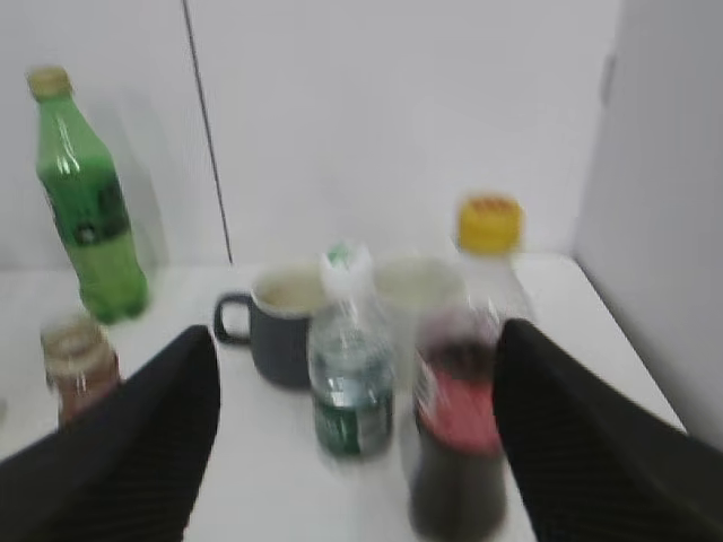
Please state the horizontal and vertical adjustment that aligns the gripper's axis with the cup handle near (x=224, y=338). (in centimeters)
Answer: 12.0 centimeters left, 21.6 centimeters down.
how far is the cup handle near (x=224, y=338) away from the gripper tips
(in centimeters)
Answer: About 42.1 centimeters.
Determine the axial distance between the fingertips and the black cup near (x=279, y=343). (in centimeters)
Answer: About 27.4 centimeters.
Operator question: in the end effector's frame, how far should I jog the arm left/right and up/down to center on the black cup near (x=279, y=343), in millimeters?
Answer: 59 millimeters left, 178 millimeters down.
